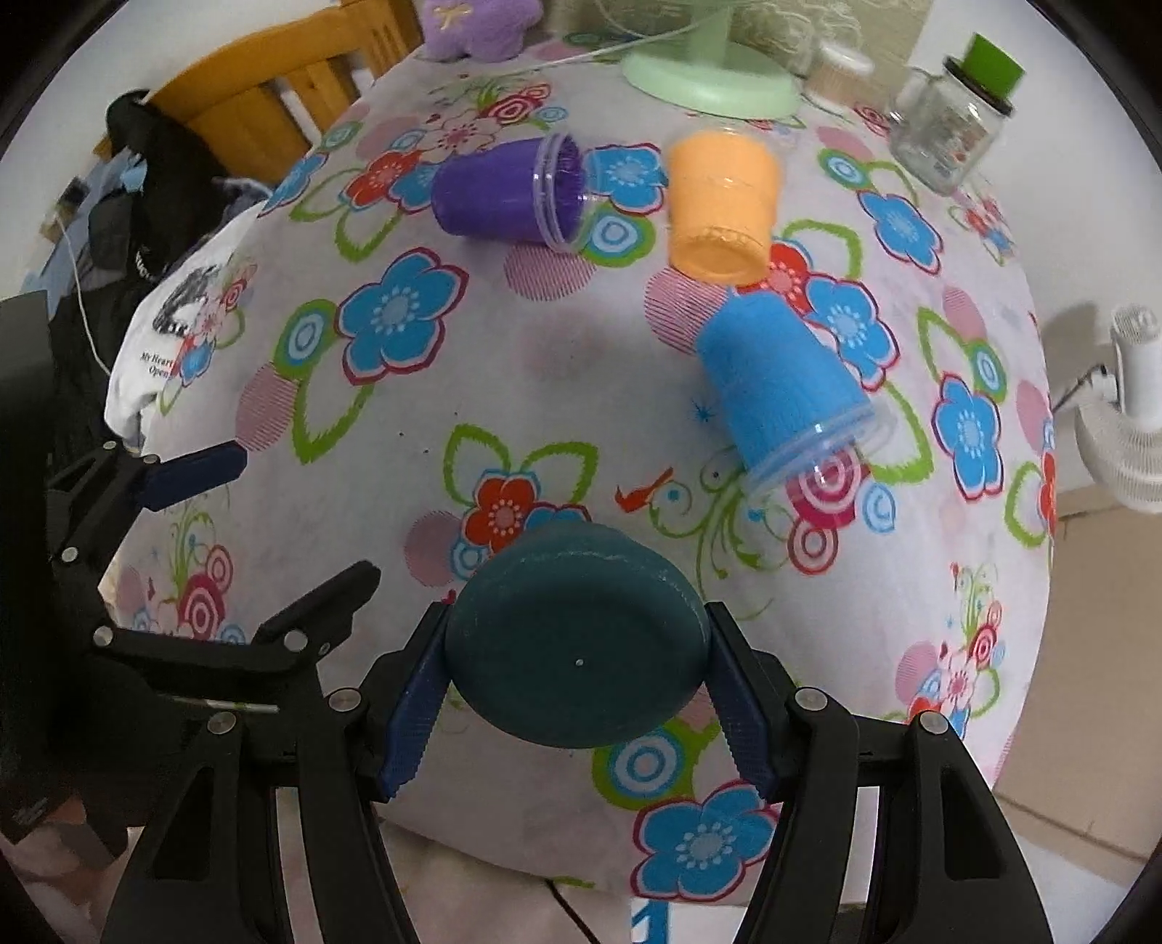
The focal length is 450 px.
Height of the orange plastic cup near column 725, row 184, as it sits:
2.7 in
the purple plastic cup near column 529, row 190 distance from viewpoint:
7.0 in
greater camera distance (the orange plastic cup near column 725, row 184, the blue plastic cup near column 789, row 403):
the orange plastic cup
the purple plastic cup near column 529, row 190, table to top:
2.8 in
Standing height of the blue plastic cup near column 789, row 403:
2.8 in
